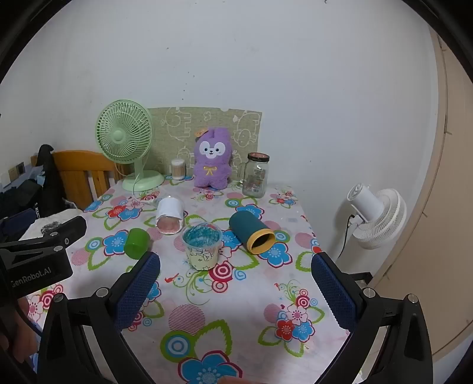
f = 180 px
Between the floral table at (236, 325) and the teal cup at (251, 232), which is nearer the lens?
the floral table
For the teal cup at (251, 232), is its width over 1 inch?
yes
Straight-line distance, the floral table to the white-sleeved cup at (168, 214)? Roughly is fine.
approximately 11 inches
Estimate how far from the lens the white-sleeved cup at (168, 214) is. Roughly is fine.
approximately 15 inches
